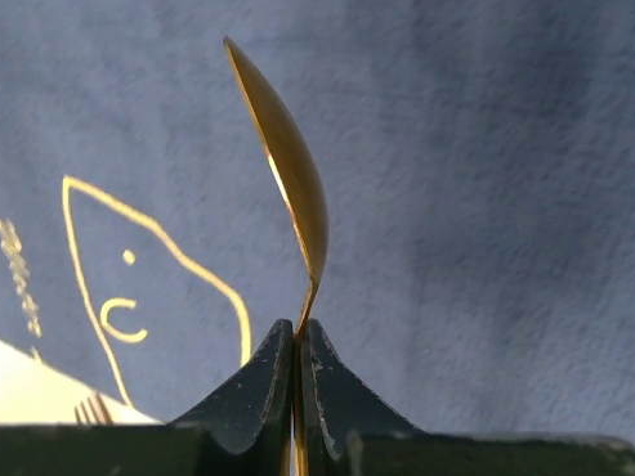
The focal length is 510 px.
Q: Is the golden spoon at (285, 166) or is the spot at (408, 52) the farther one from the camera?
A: The spot at (408, 52) is farther.
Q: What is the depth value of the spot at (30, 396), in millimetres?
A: About 393mm from the camera.
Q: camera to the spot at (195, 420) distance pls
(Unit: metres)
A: Roughly 0.076m.
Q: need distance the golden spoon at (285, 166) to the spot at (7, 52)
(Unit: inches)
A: It's about 6.9in.
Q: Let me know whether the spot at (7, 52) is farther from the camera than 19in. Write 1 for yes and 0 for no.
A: 0
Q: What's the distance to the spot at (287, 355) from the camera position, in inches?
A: It's roughly 4.4in from the lens.
